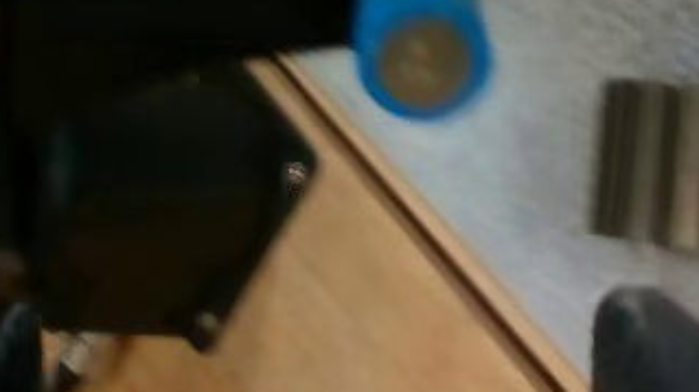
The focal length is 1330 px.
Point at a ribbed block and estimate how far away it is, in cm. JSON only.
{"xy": [673, 163], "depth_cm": 33.0}
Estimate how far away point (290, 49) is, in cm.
21.9
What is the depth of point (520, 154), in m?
0.407
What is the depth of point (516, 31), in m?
0.417
